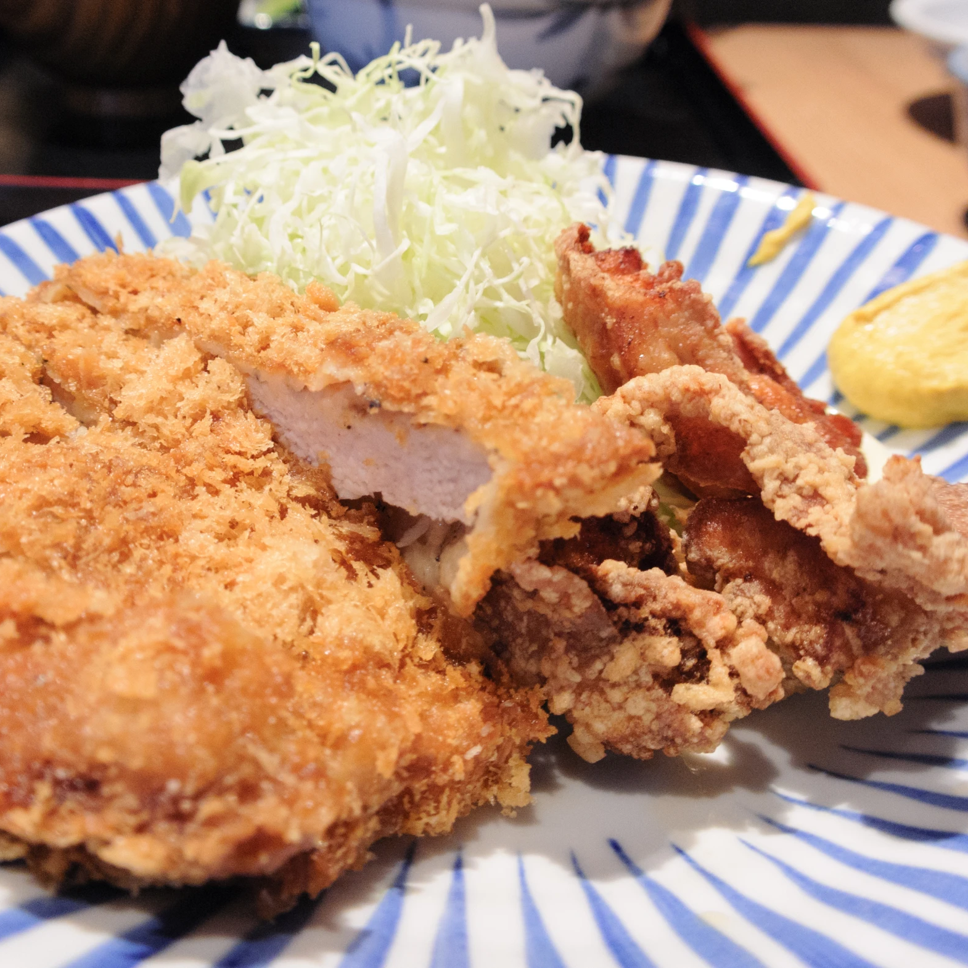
Euclidean the fried pork cutlet slice at 105,604–the shredded cabbage at 399,184 (inches) = 4.6
further back: the fried pork cutlet slice at 105,604 or the black lacquer tray at 55,153 = black lacquer tray
the black lacquer tray at 55,153 to the yellow mustard dollop at 961,341 dist (inches) = 10.3
the shredded cabbage at 399,184 real-world length (inches) = 4.1
